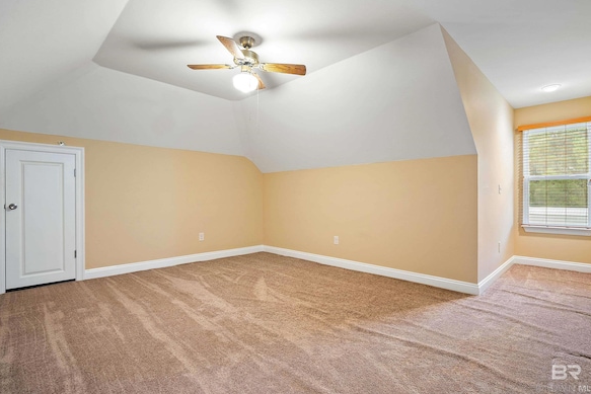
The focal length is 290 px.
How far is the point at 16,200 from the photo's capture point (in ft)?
11.3

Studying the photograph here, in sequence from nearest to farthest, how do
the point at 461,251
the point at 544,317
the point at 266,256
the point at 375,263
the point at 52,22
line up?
the point at 52,22 → the point at 544,317 → the point at 461,251 → the point at 375,263 → the point at 266,256

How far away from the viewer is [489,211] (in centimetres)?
346

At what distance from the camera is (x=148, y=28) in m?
2.40

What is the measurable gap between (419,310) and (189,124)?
385 cm

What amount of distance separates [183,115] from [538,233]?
18.0ft

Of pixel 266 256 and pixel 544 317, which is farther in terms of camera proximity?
pixel 266 256

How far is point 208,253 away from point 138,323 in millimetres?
2525

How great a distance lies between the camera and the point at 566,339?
2198 mm

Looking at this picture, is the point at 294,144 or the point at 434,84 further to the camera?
the point at 294,144

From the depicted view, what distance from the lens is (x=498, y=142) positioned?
380 cm

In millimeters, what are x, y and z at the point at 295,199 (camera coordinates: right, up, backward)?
(0, -36, -5220)

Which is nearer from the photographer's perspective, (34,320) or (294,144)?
(34,320)

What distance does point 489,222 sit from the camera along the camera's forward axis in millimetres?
3457

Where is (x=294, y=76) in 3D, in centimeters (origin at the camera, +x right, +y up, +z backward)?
(-1, 141, -343)

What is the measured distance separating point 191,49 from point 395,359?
307 centimetres

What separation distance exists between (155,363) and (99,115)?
3.17 meters

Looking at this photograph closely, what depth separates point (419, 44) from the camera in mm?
2583

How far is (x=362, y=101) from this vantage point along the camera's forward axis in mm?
3404

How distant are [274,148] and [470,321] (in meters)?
3.63

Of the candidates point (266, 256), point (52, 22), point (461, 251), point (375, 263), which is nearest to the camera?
point (52, 22)

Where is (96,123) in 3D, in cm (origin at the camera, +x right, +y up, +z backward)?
(-255, 95, -376)

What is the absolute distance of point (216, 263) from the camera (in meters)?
4.73
